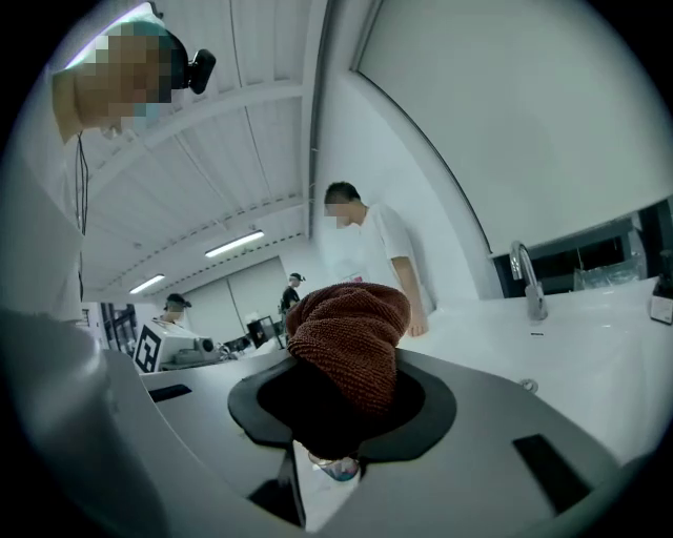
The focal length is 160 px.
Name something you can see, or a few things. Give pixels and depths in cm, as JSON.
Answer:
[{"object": "rust-brown terry cloth", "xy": [348, 342], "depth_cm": 7.0}]

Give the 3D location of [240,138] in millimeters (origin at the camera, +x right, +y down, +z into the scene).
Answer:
(-1048, -1330, 1208)

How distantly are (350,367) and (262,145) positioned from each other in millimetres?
2145

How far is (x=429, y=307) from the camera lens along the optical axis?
79.3cm

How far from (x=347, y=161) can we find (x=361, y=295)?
1.362m

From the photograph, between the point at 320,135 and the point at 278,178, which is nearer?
the point at 320,135

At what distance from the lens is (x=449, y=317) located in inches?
23.59

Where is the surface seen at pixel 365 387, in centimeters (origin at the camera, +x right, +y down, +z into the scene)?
(1.0, 5.3, 6.0)

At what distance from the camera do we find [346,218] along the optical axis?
0.891 m

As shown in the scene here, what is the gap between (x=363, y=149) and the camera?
90.5 cm

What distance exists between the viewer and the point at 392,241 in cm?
75.3

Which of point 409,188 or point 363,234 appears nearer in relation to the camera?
point 409,188

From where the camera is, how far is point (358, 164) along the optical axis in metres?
1.027

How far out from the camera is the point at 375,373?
0.211 ft

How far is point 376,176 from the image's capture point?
2.933 feet

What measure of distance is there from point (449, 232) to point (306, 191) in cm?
222.9

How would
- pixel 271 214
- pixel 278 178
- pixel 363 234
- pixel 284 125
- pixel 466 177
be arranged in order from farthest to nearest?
pixel 271 214, pixel 278 178, pixel 284 125, pixel 363 234, pixel 466 177

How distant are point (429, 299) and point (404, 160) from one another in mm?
736
